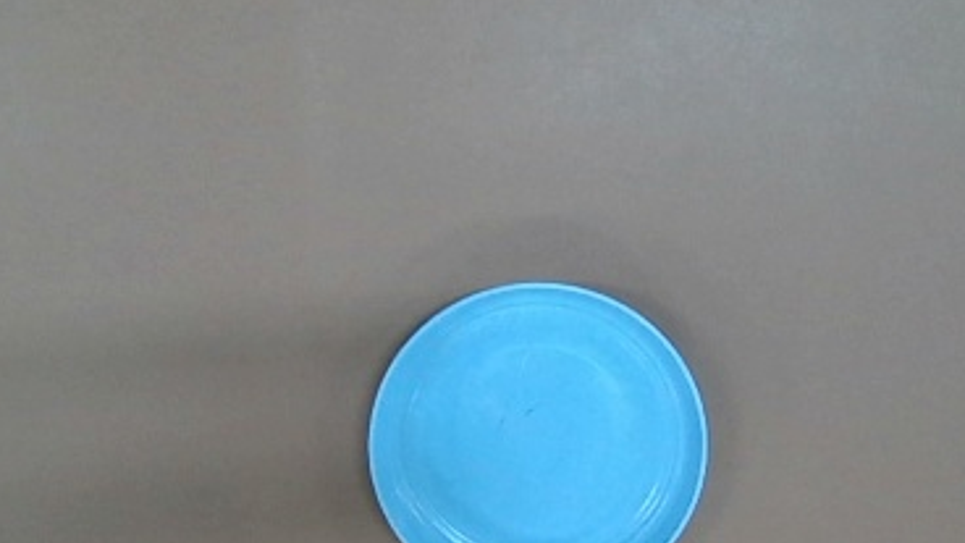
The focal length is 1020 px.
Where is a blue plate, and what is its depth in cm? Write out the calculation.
Position in the image: (538, 415)
Edge pixels: (371, 445), (706, 445)
Span in the image = 706 − 371 = 335 px
True span ≈ 19.7 cm
Depth = focal length × true span / span in the image = 1020 × 19.7 / 335 = 60.0 cm
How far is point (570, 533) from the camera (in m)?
0.622
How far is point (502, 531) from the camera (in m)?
0.624
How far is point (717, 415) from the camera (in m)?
0.611
